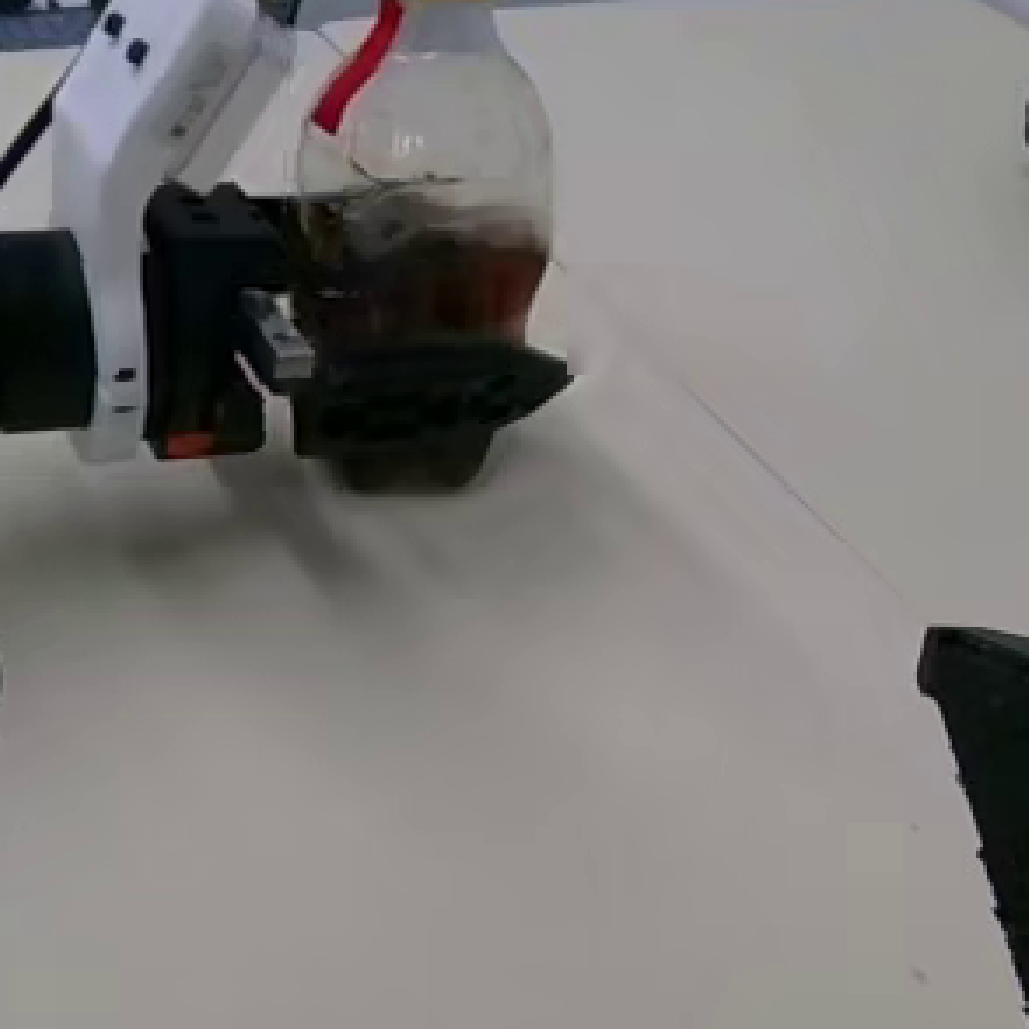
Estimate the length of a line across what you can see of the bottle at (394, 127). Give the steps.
Actual size ~ 6.3 cm
Opposite edges: (306, 127), (547, 127)
Apparent size = 547 - 306 = 241 px
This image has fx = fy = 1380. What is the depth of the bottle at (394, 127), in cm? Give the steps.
Distance = focal length * actual size / apparent size = 1380 * 6.3 / 241 = 36.1 cm
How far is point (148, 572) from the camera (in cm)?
36.7
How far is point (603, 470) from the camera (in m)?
0.415
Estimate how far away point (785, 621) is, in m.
0.365
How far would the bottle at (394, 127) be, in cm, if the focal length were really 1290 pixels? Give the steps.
Distance = focal length * actual size / apparent size = 1290 * 6.3 / 241 = 33.7 cm
